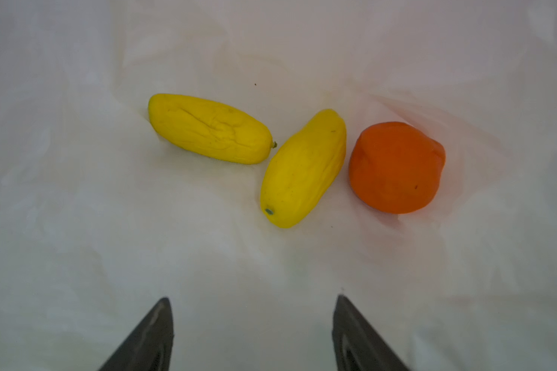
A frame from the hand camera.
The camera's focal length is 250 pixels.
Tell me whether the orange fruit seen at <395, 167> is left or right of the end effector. right
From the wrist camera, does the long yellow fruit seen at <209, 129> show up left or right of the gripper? left
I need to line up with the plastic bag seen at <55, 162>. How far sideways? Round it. 18 cm to the left
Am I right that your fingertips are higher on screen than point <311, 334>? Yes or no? yes
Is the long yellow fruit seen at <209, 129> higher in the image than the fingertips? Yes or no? yes
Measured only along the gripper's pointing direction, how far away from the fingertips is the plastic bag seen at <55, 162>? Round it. 15 cm
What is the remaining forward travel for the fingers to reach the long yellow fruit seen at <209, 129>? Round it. 15 cm
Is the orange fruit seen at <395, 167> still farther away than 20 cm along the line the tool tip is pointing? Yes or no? no
